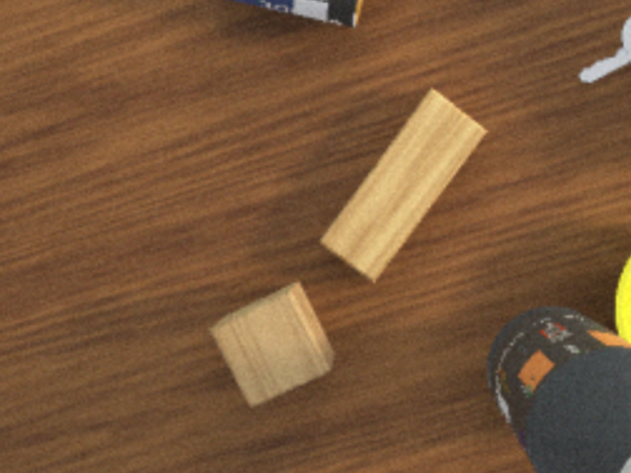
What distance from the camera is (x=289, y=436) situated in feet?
1.255

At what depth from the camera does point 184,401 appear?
385 millimetres

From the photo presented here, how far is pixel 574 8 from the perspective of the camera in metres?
0.362

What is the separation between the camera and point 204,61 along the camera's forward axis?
37.6 cm

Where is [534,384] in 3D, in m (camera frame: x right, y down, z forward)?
(0.079, 0.053, 0.278)

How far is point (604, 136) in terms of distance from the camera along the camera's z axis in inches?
14.32

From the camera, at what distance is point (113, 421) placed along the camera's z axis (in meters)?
0.389

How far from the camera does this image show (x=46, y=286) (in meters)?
0.387

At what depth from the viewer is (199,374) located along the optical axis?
0.384m
